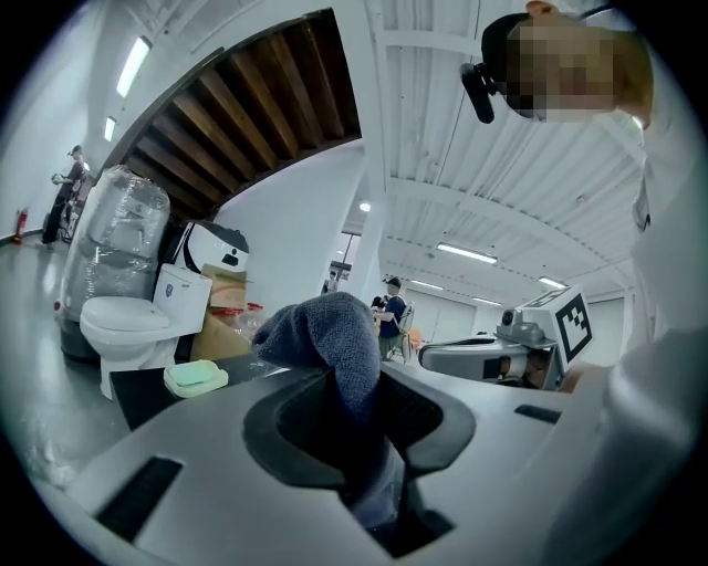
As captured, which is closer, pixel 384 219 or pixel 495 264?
pixel 384 219

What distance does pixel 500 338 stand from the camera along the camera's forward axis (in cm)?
15.3

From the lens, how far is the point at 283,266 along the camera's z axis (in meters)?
1.384

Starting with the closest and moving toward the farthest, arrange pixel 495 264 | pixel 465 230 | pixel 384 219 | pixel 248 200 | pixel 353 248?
pixel 248 200 → pixel 384 219 → pixel 465 230 → pixel 495 264 → pixel 353 248

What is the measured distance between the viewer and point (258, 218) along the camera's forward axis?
1.543 meters

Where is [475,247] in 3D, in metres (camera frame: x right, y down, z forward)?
(2.474, -0.719, 2.931)

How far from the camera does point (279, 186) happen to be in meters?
1.594

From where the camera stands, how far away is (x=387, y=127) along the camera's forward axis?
1188mm

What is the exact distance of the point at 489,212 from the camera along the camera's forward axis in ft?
5.731

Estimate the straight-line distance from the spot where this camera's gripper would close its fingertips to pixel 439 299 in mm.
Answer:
5906

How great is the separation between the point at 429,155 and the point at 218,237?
219.3 centimetres

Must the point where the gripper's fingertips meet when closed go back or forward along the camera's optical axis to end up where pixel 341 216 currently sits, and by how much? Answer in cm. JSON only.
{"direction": "forward", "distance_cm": 130.6}

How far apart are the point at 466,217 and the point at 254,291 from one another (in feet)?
9.880

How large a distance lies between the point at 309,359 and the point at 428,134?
6.807ft

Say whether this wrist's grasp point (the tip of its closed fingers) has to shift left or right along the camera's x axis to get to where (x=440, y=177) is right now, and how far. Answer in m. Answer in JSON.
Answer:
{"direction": "right", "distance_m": 1.083}

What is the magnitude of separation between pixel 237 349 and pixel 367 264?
5.645 feet

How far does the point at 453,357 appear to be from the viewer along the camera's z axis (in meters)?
0.125

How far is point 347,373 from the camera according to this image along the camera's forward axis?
8.3 cm

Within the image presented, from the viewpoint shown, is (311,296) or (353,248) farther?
(353,248)

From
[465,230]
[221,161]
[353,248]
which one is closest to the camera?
[221,161]

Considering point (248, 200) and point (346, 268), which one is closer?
point (248, 200)

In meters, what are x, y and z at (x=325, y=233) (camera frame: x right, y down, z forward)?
(-0.236, -0.419, 1.399)

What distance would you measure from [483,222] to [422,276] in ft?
8.588

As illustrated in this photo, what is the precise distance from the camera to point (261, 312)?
1253 mm

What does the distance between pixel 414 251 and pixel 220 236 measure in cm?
382.4

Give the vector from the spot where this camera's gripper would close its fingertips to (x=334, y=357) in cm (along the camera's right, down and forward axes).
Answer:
(-1.8, -1.2, -2.3)

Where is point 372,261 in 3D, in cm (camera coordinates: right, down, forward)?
(25.1, -27.8, 219.6)
